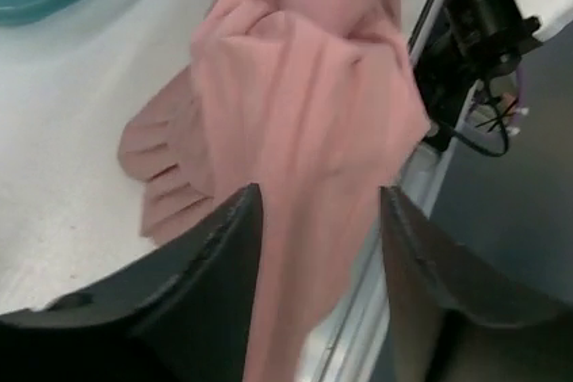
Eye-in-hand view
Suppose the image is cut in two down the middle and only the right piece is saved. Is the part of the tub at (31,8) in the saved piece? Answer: no
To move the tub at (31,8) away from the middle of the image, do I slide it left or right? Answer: left
